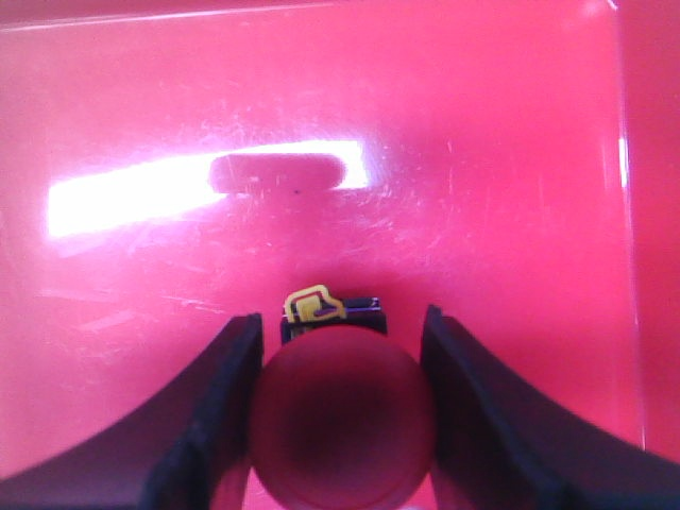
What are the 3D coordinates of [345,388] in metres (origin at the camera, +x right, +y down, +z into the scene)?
(0.001, 0.030, 0.101)

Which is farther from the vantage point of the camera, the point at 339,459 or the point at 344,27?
the point at 344,27

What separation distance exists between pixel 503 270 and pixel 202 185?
10.1cm

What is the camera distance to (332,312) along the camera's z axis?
0.459 feet

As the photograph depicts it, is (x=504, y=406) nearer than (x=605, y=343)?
Yes

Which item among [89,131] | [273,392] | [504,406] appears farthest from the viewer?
[89,131]

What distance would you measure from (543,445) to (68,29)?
165mm

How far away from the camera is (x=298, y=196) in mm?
167

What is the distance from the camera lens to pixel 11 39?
0.156m

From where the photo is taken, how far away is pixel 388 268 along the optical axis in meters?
0.170

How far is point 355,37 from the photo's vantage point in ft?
0.542

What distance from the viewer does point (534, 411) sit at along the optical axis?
0.260 feet

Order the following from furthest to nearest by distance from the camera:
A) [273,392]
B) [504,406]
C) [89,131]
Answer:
[89,131] > [273,392] > [504,406]

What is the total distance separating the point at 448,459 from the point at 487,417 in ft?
0.078

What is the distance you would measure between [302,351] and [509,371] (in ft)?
0.129

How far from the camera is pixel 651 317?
6.94 inches

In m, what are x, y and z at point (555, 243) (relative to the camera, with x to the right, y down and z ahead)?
(0.071, 0.004, 0.174)

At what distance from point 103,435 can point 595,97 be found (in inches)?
6.64

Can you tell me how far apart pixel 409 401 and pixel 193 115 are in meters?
0.109

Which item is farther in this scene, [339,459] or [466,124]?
[466,124]

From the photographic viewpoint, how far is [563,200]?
0.173 m

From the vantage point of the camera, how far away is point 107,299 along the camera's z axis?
16.4 cm

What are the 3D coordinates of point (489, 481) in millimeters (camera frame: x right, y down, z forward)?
(22, 37, 78)
